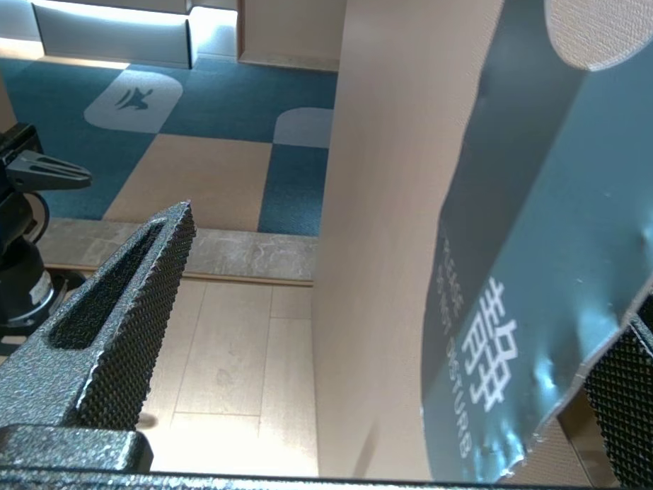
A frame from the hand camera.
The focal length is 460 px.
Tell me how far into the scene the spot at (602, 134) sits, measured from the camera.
3 in
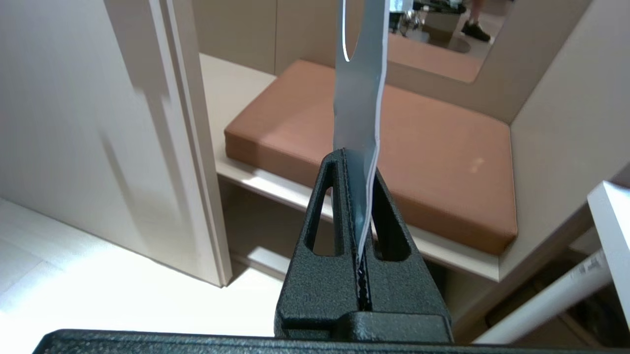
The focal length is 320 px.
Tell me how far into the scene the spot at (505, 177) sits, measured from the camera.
30 in
